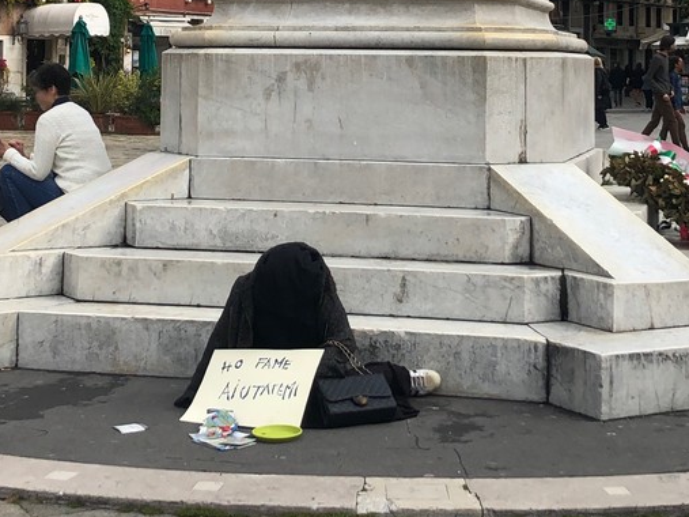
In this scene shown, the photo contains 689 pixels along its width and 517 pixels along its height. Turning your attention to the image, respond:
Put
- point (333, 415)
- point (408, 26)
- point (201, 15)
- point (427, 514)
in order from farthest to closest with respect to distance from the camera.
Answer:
point (201, 15) > point (408, 26) > point (333, 415) > point (427, 514)

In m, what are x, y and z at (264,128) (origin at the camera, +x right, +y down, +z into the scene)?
(-0.40, -0.65, 6.81)

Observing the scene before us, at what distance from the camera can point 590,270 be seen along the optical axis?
579 centimetres

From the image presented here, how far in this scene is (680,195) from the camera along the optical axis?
23.7ft

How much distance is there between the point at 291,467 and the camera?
15.0ft

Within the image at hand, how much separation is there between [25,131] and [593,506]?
85.8ft

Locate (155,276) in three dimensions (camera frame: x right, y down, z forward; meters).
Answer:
(-0.84, 0.08, 6.09)

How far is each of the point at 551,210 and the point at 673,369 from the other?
1.17m

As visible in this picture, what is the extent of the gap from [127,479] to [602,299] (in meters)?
2.17

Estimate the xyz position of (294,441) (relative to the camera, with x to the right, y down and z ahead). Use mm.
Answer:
(-179, 650, 4886)

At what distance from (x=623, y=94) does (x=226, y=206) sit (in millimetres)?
48702

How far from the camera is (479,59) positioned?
6495mm

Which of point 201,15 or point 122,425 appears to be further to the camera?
point 201,15

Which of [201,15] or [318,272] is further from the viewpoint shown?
[201,15]

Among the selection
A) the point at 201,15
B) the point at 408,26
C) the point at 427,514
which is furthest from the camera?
the point at 201,15

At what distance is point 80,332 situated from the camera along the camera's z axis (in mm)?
5879

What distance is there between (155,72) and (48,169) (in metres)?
21.7

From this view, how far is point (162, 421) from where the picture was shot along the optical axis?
5.15m

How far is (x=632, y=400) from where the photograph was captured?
5.19 meters

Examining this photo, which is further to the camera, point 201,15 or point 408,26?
point 201,15

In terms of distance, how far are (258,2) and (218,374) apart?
2.48 m

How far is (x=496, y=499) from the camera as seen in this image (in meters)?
4.20

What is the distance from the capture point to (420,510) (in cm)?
411
